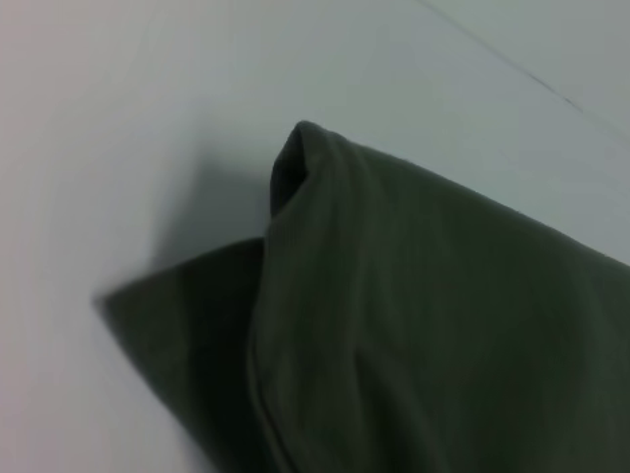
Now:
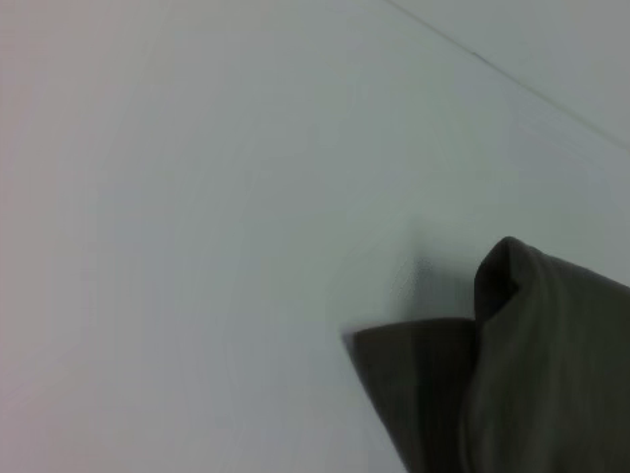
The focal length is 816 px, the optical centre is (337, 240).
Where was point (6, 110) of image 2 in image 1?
out of view
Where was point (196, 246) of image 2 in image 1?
out of view
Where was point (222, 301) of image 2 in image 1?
out of view
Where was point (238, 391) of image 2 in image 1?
out of view
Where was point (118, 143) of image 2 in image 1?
out of view
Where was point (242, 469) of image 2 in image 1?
out of view
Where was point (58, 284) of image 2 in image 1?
out of view
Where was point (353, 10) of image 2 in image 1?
out of view
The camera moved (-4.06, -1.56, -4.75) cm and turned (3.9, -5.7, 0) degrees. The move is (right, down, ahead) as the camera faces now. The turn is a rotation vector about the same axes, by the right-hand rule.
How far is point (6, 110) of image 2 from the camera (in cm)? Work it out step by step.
Match in image 1: out of view, so can't triangulate
Estimated depth ~ 20.3 cm
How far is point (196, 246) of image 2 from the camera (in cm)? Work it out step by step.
Match in image 1: out of view, so can't triangulate
Estimated depth ~ 22.0 cm
